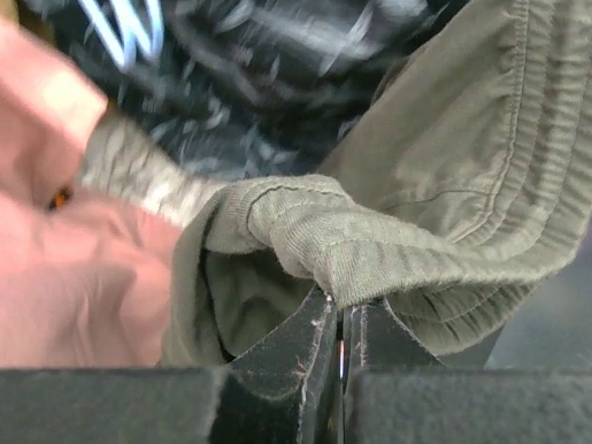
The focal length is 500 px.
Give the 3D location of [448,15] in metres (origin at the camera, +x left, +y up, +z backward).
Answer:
(-0.112, 0.152, -0.350)

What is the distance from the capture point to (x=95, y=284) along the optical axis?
1.304 ft

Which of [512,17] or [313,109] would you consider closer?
[512,17]

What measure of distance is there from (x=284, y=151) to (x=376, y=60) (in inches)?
8.18

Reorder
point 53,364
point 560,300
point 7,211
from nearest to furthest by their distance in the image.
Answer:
point 53,364 → point 7,211 → point 560,300

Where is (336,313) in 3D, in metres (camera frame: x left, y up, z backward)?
(-0.009, -0.020, -0.107)

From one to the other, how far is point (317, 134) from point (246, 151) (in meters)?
0.08

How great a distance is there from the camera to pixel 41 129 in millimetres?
388

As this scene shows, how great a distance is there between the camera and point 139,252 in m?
0.48

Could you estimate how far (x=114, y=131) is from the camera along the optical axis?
1.795ft

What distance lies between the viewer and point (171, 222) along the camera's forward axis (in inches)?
20.69

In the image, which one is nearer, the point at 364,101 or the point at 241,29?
the point at 241,29

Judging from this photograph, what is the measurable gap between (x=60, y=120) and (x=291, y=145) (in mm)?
244

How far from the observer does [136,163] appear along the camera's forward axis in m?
0.54

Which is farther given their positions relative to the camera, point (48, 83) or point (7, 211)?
point (7, 211)

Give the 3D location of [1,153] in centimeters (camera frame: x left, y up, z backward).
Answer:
(21.9, 5.2, -41.1)

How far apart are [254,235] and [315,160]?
0.42 metres

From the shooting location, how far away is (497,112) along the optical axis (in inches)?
8.60

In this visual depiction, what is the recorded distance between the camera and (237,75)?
17.46 inches

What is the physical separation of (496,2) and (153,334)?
0.37m

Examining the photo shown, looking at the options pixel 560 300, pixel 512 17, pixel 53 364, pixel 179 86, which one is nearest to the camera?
pixel 512 17

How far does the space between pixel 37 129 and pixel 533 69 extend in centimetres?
34.3

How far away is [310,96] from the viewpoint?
0.43 meters
